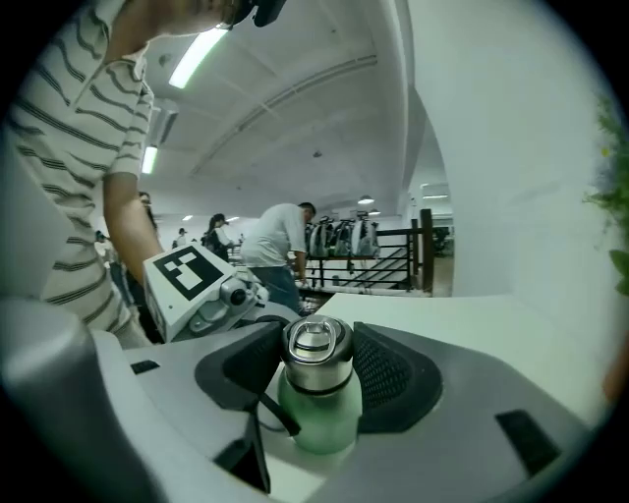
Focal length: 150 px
Guess how far the point at (396, 336) is from the lens. Round it. Tell me briefly. Answer: The camera is 7 centimetres from the point at (396, 336).
From where this photo was taken, how far away is the point at (359, 298)? Round it. Tell me briefly. Answer: Roughly 46 centimetres from the viewpoint.
distance from camera to the point at (257, 311)? Round it. Tell me briefly. Answer: About 16 centimetres from the camera.
Is the point at (358, 248) at a shallower depth than the point at (234, 285)? True or false? Answer: false
Between the point at (333, 320) and the point at (327, 366), how far is it? Round it. Tell me briefly. Answer: ~3 centimetres
